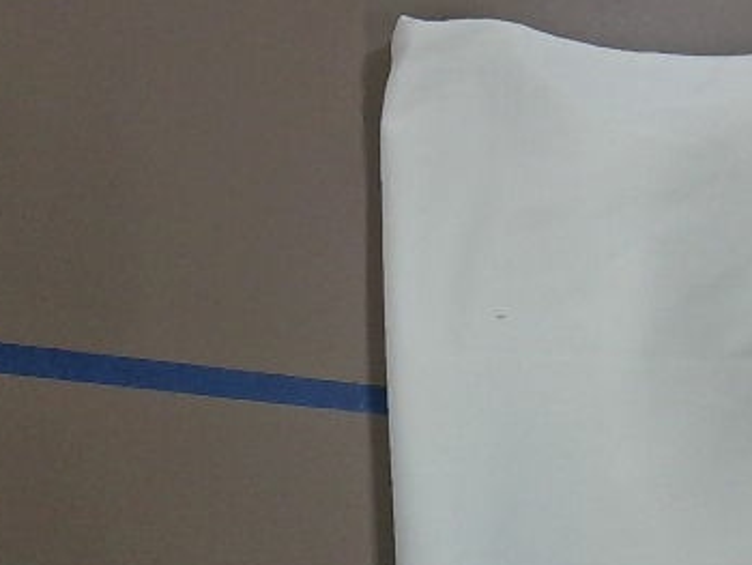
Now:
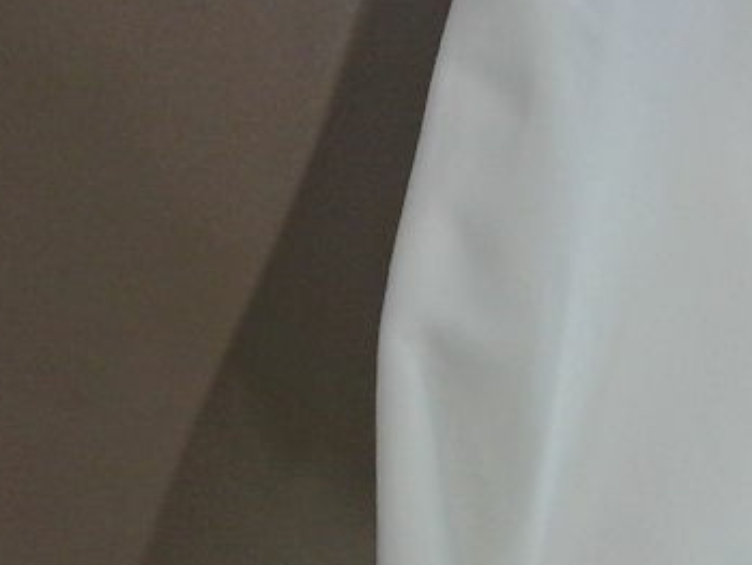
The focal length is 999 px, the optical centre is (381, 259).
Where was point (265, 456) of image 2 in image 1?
out of view
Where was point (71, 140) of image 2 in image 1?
out of view
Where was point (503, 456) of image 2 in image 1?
out of view
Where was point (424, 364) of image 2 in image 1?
out of view
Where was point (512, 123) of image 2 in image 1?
out of view
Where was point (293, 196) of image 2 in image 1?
out of view
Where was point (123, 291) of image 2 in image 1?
out of view
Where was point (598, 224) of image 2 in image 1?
out of view
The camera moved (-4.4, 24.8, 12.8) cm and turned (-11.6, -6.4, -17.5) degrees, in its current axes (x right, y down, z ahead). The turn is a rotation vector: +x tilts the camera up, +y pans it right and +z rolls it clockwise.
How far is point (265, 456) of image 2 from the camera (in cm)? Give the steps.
In image 1: out of view, so can't triangulate
Depth ≈ 20.6 cm
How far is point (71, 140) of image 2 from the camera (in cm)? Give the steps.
In image 1: out of view, so can't triangulate
Depth ≈ 20.1 cm
